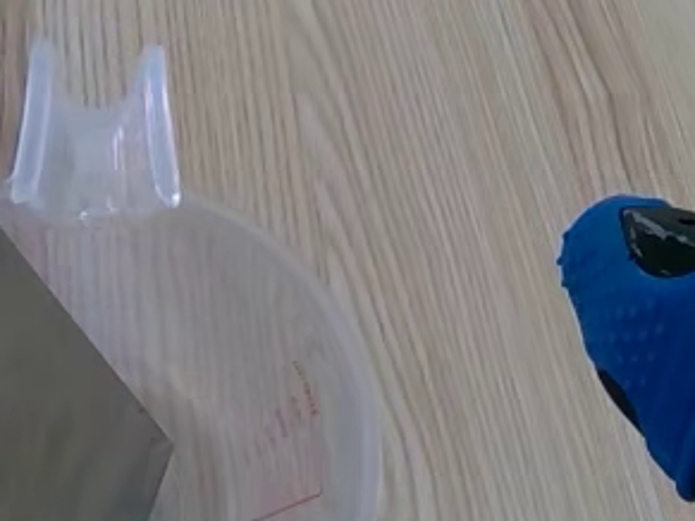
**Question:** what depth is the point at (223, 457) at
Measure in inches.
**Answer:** That's 9.2 in.

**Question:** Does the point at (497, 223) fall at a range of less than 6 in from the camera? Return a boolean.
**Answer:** False

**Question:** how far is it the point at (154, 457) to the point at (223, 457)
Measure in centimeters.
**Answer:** approx 2.7 cm

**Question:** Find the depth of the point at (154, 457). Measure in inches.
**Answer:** Around 8.3 in.

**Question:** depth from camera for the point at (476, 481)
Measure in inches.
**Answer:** About 9.8 in from the camera.

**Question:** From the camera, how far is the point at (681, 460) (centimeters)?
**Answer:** Looks like 10.1 cm.

